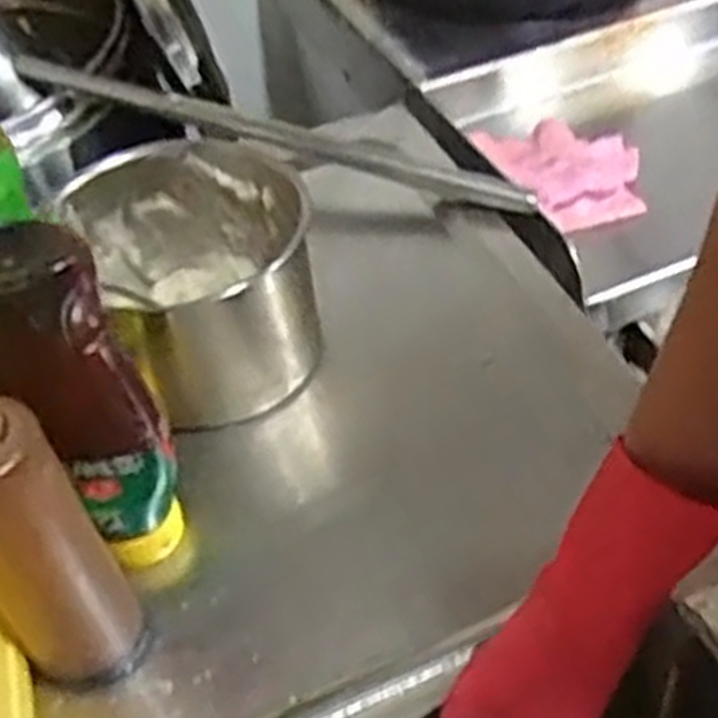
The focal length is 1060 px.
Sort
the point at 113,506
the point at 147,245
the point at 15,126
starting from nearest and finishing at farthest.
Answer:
1. the point at 113,506
2. the point at 147,245
3. the point at 15,126

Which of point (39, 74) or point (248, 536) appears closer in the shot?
point (248, 536)

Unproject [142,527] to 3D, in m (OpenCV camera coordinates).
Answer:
(-0.129, 0.102, 0.655)

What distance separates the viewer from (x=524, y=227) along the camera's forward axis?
0.919 m

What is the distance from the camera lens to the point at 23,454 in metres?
0.514

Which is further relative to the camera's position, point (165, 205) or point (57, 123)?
point (57, 123)

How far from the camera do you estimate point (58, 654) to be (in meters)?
0.602

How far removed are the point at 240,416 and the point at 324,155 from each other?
30.9 cm

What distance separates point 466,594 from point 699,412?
242 millimetres

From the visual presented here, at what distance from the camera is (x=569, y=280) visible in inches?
35.85

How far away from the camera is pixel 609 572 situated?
0.458 metres

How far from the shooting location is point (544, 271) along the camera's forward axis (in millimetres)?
905

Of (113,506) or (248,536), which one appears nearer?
(113,506)

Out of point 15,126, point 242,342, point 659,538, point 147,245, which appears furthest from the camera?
point 15,126

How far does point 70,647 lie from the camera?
1.967 ft

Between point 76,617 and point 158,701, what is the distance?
2.62 inches

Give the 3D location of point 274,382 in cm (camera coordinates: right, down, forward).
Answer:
(-5.7, 1.7, 75.5)

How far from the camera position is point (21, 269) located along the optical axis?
1.748 ft

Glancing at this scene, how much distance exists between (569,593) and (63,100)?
69.8cm

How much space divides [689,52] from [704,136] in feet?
0.307

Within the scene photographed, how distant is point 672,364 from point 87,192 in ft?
1.533

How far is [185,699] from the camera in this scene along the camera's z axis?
596 mm

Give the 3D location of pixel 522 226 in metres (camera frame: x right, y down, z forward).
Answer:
(0.140, -0.113, 0.919)
